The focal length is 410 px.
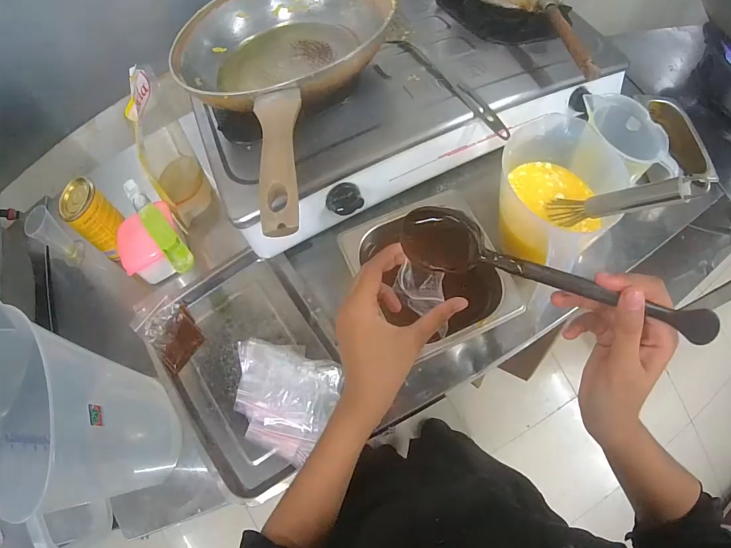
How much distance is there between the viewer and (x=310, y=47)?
52.9 centimetres

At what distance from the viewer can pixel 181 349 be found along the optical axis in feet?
1.71

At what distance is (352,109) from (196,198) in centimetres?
28.0

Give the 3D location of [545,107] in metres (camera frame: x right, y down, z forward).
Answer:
(0.276, -0.264, 0.555)

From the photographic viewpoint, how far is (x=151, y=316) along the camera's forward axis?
52.3 centimetres

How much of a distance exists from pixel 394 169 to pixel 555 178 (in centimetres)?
21.3

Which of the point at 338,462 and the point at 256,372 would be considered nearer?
the point at 338,462

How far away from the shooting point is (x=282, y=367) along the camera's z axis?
0.50m

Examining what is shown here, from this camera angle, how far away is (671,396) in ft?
3.92

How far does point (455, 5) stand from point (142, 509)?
95.1 centimetres

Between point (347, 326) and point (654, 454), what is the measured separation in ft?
0.88

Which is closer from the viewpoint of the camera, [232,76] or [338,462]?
[338,462]

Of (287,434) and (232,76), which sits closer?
(287,434)

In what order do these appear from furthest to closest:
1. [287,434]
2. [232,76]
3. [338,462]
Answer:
1. [232,76]
2. [287,434]
3. [338,462]

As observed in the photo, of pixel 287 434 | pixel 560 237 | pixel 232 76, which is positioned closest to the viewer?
pixel 560 237

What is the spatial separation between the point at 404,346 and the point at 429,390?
0.717 feet

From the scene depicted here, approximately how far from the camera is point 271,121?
37.5 cm

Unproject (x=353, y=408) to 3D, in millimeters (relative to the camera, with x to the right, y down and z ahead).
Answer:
(-11, 110, 322)

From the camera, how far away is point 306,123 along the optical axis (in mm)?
466

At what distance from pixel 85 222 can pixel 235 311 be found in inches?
10.46

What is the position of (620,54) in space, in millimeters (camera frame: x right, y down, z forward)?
(451, -406, 549)

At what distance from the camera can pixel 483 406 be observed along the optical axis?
114.5 centimetres

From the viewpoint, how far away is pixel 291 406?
479 mm
